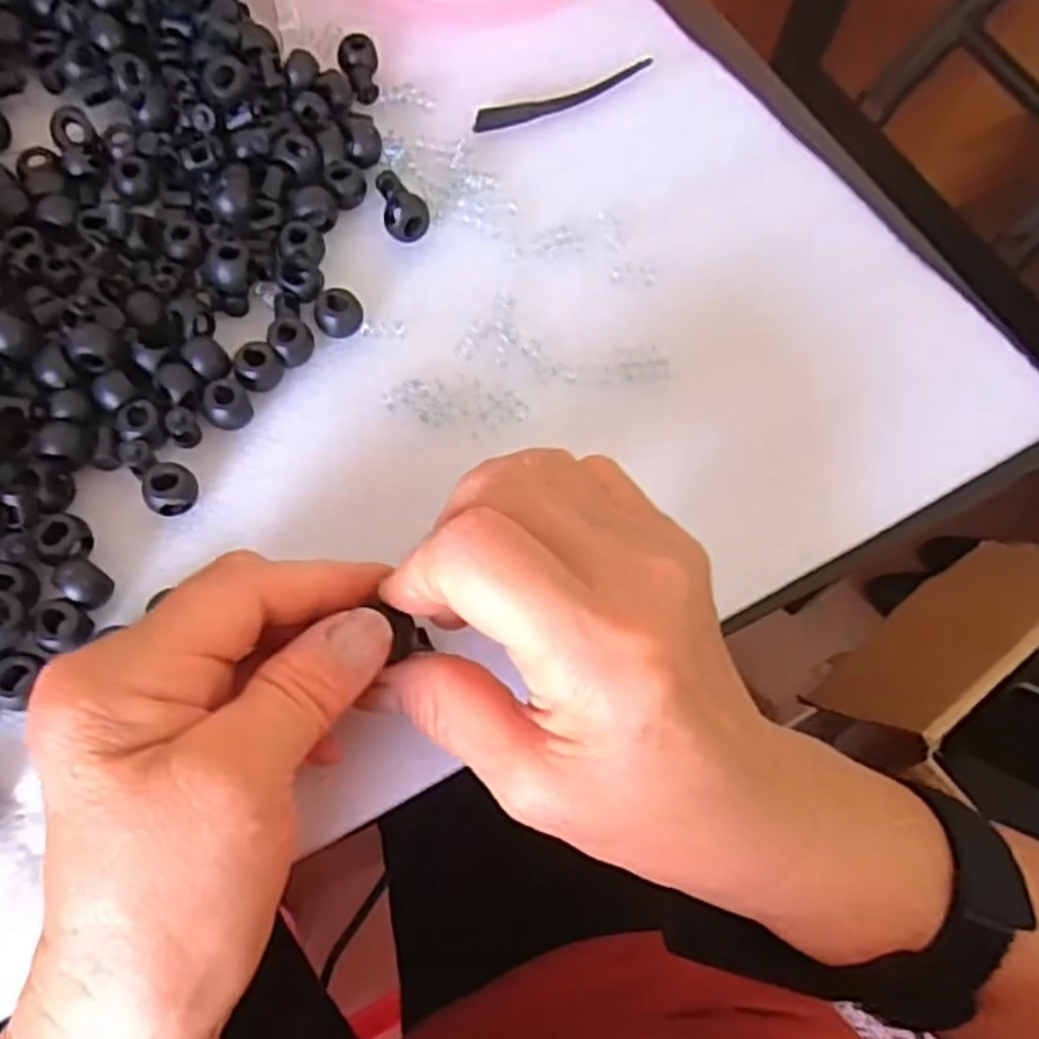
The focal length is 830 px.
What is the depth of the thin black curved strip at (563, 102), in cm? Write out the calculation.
Opposite edges: (474, 121), (649, 66)
Real size: about 8.1 cm
Apparent size = sqrt((649 - 474)^2 + (121 - 66)^2) = 183 px
Distance from the camera = focal length * real size / apparent size = 830 * 8.1 / 183 = 36.7 cm
